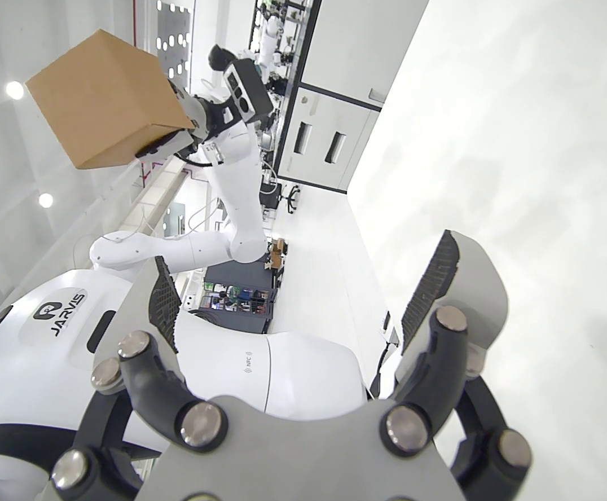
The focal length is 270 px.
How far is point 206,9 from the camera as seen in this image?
5596mm

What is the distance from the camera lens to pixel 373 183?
2.154 feet

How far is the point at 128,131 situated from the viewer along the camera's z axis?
21.9 cm

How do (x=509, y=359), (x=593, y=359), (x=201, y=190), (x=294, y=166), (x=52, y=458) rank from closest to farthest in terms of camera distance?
1. (x=593, y=359)
2. (x=509, y=359)
3. (x=52, y=458)
4. (x=294, y=166)
5. (x=201, y=190)

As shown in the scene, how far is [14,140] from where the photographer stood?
3.830 m

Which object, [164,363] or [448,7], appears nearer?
[164,363]

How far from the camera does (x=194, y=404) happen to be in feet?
0.215

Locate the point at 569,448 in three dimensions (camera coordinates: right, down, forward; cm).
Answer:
(22.4, 16.8, 20.3)

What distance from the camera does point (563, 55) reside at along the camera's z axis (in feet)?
0.832

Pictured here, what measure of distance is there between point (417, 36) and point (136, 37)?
26.100 feet

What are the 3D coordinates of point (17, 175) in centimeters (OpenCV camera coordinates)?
(-446.9, -116.4, 395.4)

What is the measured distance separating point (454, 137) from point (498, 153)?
3.80 inches

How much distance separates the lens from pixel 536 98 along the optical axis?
0.927 feet

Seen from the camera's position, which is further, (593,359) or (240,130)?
(240,130)

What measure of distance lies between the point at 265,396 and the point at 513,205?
0.449 metres

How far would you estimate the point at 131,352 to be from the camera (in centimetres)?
7.4

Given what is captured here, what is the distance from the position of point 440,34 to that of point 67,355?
0.793 metres

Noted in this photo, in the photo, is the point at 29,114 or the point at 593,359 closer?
the point at 593,359

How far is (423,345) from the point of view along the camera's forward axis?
0.248ft

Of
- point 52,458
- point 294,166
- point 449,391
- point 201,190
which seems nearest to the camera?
point 449,391

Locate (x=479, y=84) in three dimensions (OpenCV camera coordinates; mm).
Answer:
(256, -243, 370)

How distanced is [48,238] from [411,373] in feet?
21.291

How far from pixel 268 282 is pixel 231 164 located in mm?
4495
